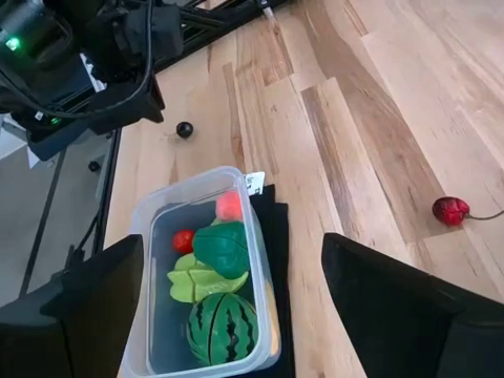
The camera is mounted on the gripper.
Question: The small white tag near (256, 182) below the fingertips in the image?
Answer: No.

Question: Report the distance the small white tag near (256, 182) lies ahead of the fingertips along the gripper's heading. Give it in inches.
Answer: ~10.6 inches.

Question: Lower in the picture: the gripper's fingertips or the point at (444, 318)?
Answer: The point at (444, 318).

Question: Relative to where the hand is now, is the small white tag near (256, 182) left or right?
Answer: Right.

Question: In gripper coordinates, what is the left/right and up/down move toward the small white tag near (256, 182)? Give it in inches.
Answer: 1.8 inches to the right, then 2.8 inches down.

